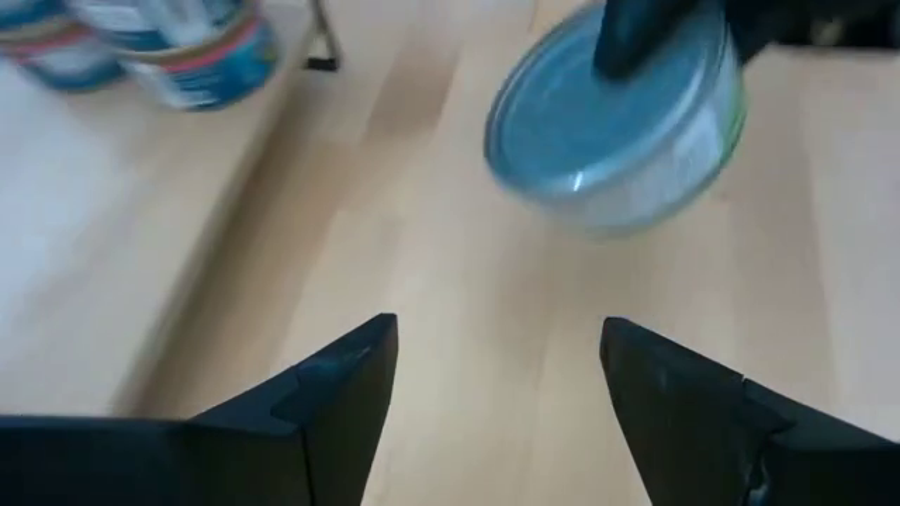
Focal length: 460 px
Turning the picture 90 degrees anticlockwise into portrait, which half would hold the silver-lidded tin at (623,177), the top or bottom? top
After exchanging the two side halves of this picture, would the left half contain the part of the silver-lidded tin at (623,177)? yes
